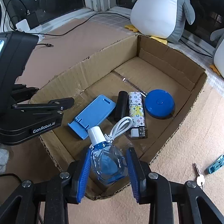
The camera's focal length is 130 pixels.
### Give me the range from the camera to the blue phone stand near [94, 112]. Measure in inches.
About 8.0 inches.

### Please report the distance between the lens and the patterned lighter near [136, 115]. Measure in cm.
About 19.5 centimeters.

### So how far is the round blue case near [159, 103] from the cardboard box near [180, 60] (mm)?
About 102 millimeters.

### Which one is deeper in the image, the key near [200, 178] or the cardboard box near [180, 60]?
The cardboard box.

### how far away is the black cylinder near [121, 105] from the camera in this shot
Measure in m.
About 0.201 meters.

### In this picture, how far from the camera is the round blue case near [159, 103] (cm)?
About 19.5 centimeters.

